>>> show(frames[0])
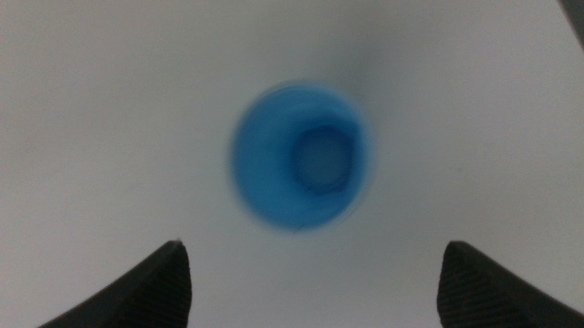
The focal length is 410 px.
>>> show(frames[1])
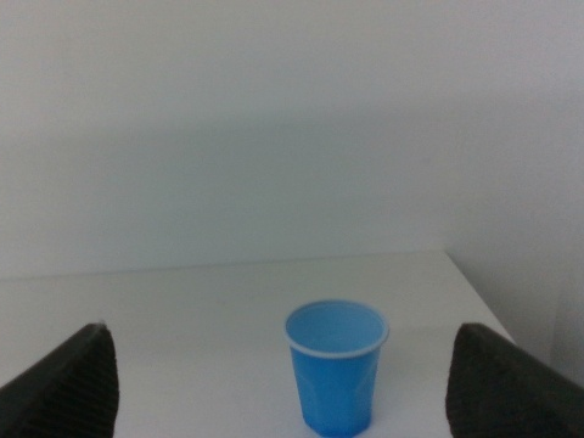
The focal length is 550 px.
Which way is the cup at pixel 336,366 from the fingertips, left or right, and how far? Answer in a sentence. The arm's lateral step to align the jaws with the cup at pixel 336,366 is 1.8 inches to the right.
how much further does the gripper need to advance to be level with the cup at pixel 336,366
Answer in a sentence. The remaining forward travel before the fingers are even with the cup at pixel 336,366 is 7.6 inches.
